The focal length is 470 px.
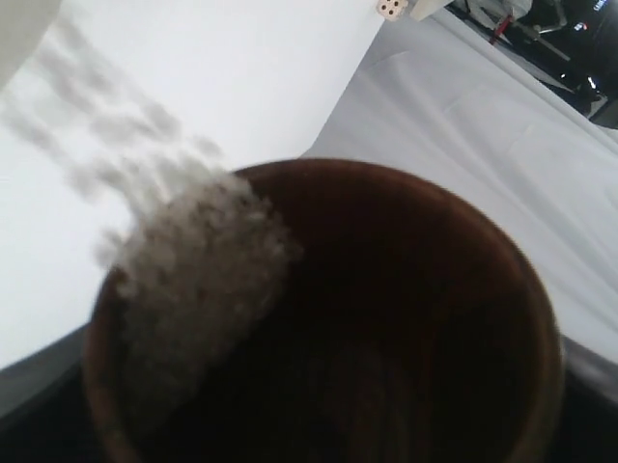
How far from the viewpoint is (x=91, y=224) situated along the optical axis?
0.331 m

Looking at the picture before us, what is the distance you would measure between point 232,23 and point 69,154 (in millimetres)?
126

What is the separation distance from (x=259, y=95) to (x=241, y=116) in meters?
0.024

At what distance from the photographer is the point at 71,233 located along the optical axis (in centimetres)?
31.8

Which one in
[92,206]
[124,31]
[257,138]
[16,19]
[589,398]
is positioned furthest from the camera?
[257,138]

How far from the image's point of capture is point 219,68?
1.070ft

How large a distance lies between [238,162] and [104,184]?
0.214 meters

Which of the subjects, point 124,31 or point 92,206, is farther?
point 92,206

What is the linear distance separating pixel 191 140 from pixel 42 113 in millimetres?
157

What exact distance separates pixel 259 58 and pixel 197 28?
0.102m

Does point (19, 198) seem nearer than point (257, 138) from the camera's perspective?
Yes

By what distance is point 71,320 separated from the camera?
426mm

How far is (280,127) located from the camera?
0.552 meters

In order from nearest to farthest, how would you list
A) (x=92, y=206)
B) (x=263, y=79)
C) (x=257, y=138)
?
1. (x=92, y=206)
2. (x=263, y=79)
3. (x=257, y=138)

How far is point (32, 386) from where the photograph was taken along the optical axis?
71mm

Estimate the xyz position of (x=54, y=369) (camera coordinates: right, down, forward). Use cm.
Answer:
(-4.0, 2.5, 7.5)

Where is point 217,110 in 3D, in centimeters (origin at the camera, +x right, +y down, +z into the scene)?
(-7.0, -8.0, 37.2)

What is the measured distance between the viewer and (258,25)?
33.1cm

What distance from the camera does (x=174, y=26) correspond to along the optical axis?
0.251m

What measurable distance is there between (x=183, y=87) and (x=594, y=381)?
0.927 ft

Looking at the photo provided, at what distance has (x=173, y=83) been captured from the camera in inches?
11.39

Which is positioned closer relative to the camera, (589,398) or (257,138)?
(589,398)

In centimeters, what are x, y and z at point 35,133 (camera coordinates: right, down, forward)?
(-12.7, -3.7, 22.3)
